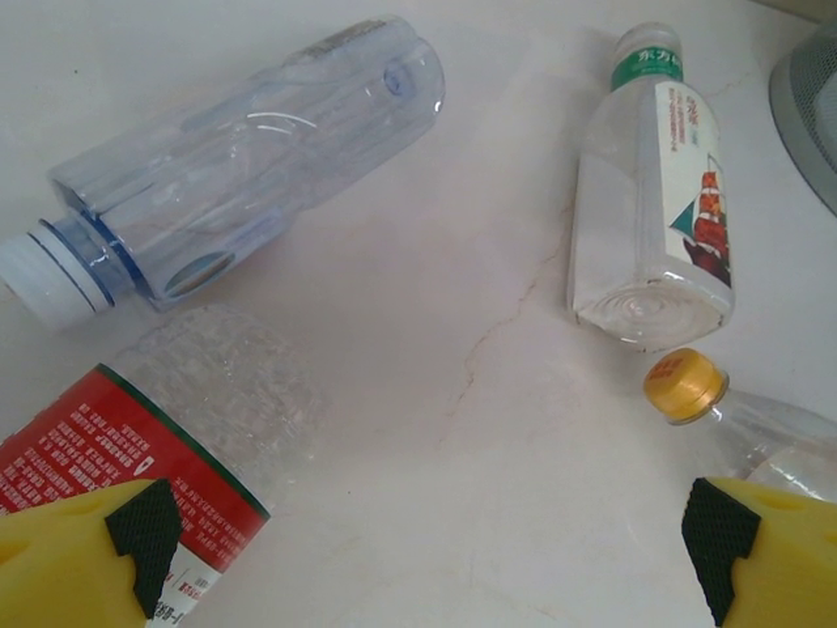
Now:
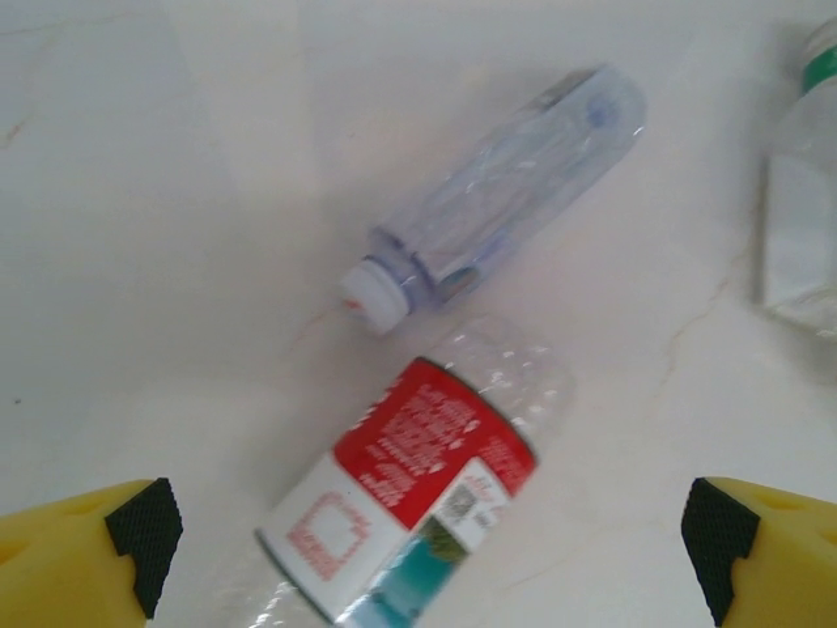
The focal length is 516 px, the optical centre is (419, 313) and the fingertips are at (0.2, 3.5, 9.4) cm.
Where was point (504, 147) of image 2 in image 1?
[266, 94]
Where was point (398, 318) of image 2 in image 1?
[83, 310]
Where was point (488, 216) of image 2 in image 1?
[232, 181]
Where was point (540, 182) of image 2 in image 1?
[313, 147]
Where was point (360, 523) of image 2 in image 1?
out of view
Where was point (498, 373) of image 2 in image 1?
[211, 390]
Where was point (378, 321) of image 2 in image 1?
[42, 313]
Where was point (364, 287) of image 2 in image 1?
[16, 264]
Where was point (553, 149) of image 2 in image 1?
[333, 109]
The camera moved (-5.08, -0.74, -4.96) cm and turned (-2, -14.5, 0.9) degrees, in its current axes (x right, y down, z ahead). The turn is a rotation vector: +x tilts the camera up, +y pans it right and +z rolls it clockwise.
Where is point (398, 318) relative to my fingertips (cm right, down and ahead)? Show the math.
Match in image 1: (83, 310)
Lens distortion: small
Corrected for the turn = (83, 310) rotated by (2, 14.5, -0.9) degrees = (245, 297)
Parallax in x = 245 - 398 = -153 px
Pixels from centre = 245 - 419 = -174 px
Depth = (focal length * move right - pixels from centre * move ahead) / parallax = (516 * (-5.08) - (-174) * (-4.96)) / (-153) = (-2621.28 - 863.04) / (-153) = -3484.32 / (-153) = 22.8 cm
Right of the camera = (x - centre x) * depth / focal length = (398 - 419) * 22.8 / 516 = -0.9 cm
Down from the camera = (y - centre y) * depth / focal length = (318 - 313) * 22.8 / 516 = 0.2 cm
Offset = (right, down, depth) - fingertips = (-0.9, 0.2, 22.8) - (0.2, 3.5, 9.4) = (-1.1, -3.3, 13.4) cm
Between the fingers? no
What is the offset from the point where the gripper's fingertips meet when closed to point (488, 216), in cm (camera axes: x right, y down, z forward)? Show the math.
Match in image 1: (232, 181)
Lens distortion: small
Corrected for the turn = (232, 181) rotated by (2, 14.5, -0.9) degrees = (367, 171)
Parallax in x = 367 - 488 = -121 px
Pixels from centre = 367 - 419 = -52 px
Depth = (focal length * move right - pixels from centre * move ahead) / parallax = (516 * (-5.08) - (-52) * (-4.96)) / (-121) = (-2621.28 - 257.92) / (-121) = -2879.2 / (-121) = 23.8 cm
Right of the camera = (x - centre x) * depth / focal length = (488 - 419) * 23.8 / 516 = 3.2 cm
Down from the camera = (y - centre y) * depth / focal length = (216 - 313) * 23.8 / 516 = -4.5 cm
Offset = (right, down, depth) - fingertips = (3.2, -4.5, 23.8) - (0.2, 3.5, 9.4) = (3.0, -8.0, 14.4) cm
Between the fingers? no
